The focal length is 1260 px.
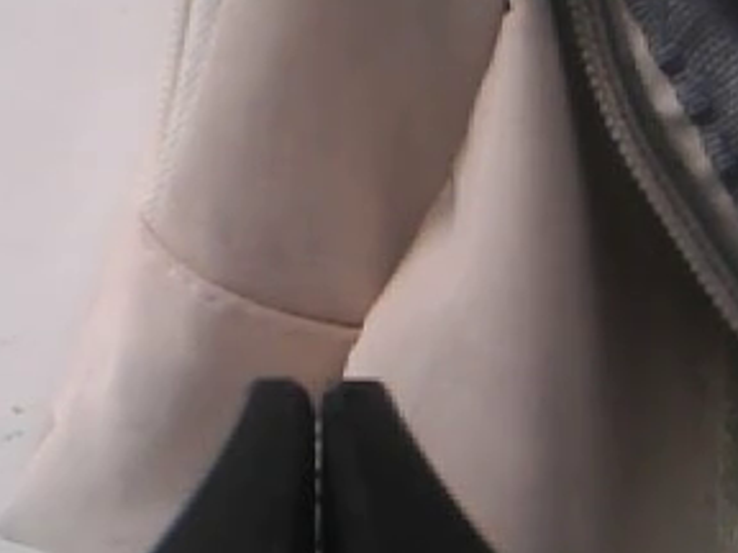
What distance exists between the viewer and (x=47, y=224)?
297 mm

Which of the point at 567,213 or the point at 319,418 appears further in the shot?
the point at 567,213

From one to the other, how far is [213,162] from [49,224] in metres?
0.15

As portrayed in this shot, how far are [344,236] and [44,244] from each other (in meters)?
0.15

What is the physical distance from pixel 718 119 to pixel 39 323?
18.1 cm

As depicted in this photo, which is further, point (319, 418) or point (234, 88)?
point (234, 88)

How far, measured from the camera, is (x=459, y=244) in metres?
0.16

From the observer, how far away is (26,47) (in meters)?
0.34

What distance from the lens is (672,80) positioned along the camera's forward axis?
140 millimetres

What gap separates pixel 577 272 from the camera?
158 millimetres

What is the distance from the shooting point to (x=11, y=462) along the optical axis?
0.26m

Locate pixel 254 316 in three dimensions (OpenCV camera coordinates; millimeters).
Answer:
(-16, 5, 175)

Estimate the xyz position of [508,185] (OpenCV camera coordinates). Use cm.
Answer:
(1.7, -1.1, 15.1)

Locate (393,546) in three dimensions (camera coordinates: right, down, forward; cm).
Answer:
(0.2, 1.8, 8.9)

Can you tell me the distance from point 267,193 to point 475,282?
2.8 centimetres

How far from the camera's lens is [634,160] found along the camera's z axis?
145 mm

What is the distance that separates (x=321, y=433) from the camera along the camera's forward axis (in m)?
0.11

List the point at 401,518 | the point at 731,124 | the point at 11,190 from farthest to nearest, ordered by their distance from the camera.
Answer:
the point at 11,190
the point at 731,124
the point at 401,518

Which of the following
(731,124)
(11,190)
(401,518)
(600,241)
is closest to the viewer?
(401,518)

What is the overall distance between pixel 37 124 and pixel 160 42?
4.4 cm

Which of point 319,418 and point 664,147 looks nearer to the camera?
point 319,418

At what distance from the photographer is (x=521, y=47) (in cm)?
14.7
